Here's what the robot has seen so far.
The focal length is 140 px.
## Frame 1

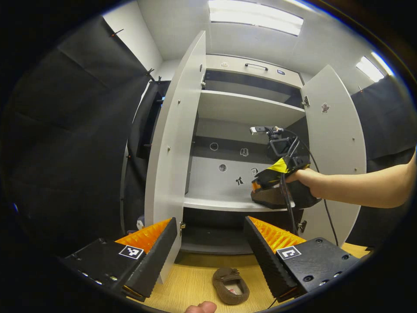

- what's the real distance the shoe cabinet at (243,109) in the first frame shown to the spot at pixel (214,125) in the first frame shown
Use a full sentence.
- The straight-line distance between the shoe cabinet at (243,109) in the first frame shown and the spot at pixel (214,125) in the first frame shown is 8.8 inches.
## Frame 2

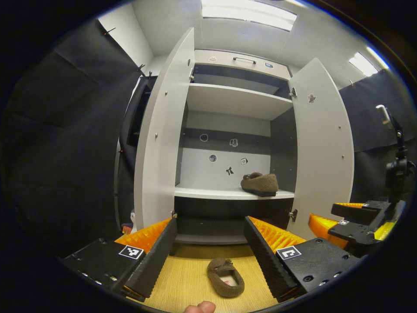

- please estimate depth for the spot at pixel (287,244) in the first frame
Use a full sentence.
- The photo places the spot at pixel (287,244) in the first frame at a depth of 2.9 inches.
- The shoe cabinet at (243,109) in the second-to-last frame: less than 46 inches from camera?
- yes
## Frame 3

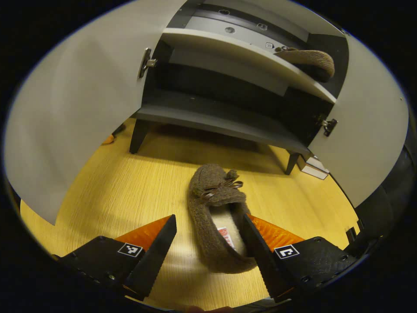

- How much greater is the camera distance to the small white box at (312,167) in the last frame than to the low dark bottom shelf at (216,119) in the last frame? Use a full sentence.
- From the viewpoint, the small white box at (312,167) in the last frame is farther than the low dark bottom shelf at (216,119) in the last frame by approximately 4.9 inches.
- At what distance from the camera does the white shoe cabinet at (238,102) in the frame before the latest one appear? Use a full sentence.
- The photo places the white shoe cabinet at (238,102) in the frame before the latest one at a depth of 24.9 inches.
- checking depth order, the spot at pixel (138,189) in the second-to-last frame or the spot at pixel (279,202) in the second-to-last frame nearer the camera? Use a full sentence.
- Checking the spot at pixel (138,189) in the second-to-last frame against the spot at pixel (279,202) in the second-to-last frame, the one with less depth is the spot at pixel (138,189) in the second-to-last frame.
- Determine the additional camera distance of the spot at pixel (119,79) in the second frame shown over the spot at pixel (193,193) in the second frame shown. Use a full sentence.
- The camera's distance to the spot at pixel (119,79) in the second frame shown is greater than its distance to the spot at pixel (193,193) in the second frame shown by 12.7 inches.
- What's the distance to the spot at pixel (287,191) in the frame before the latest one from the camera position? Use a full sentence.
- From where the picture was taken, the spot at pixel (287,191) in the frame before the latest one is about 21.4 inches away.
